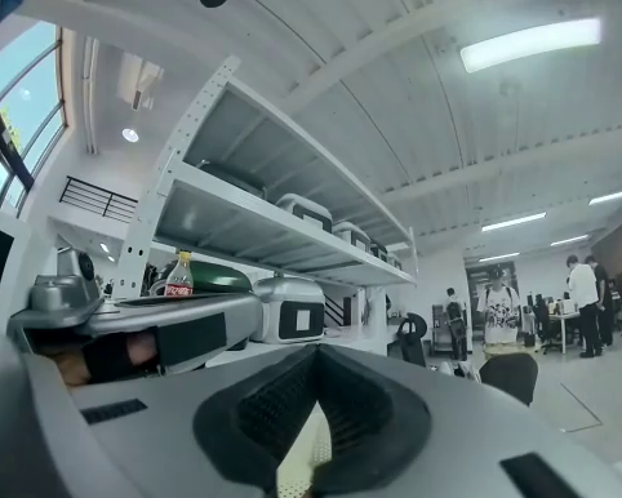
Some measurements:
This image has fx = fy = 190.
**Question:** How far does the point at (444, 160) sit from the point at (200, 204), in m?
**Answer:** 2.636m

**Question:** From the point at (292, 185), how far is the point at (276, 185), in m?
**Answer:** 0.093m

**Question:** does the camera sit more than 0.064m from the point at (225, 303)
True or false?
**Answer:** true

